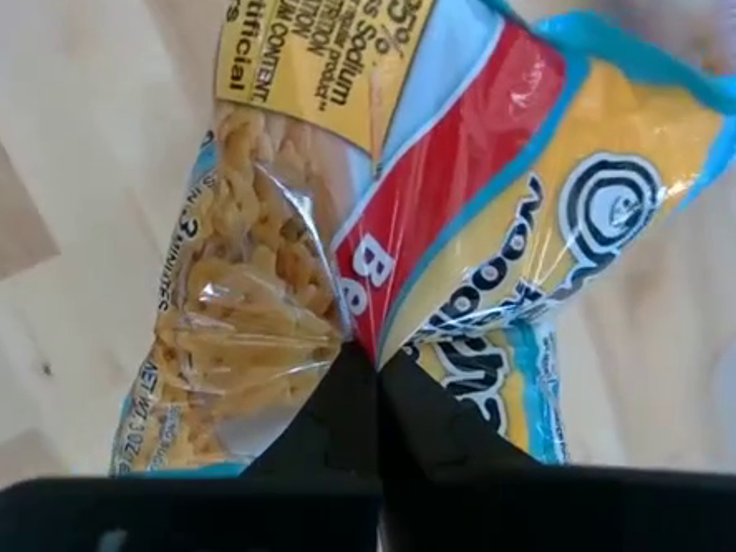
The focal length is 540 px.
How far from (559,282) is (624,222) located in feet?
0.059

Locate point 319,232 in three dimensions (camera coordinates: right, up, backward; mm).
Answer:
(-9, 8, -100)

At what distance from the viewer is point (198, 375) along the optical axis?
11.1 cm

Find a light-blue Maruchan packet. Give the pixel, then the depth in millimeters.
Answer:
(438,259), 102 millimeters

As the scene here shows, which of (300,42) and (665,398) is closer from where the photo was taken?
(300,42)

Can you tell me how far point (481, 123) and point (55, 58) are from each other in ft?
0.686

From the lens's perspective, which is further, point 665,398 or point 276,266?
point 665,398

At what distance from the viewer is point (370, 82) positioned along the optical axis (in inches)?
3.85

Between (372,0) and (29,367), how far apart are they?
239mm

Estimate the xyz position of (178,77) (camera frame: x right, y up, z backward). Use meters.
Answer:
(-0.087, 0.091, -0.237)

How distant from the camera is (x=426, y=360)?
0.369ft

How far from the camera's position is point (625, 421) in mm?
347

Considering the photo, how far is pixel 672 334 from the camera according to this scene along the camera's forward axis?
34.1 centimetres

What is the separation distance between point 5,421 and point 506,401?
24.7cm

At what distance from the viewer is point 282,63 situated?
3.84 inches

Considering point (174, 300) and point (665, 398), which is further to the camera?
point (665, 398)

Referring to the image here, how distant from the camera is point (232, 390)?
11.0cm

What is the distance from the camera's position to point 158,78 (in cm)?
23.5
